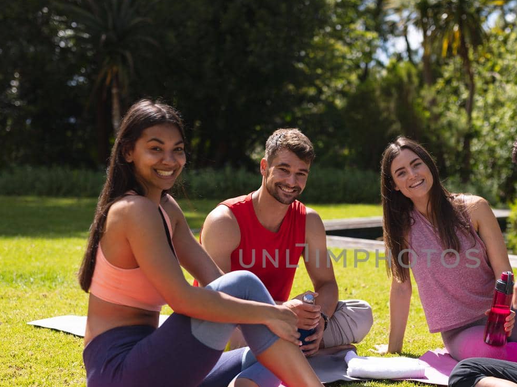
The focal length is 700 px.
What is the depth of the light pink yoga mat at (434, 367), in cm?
448.8
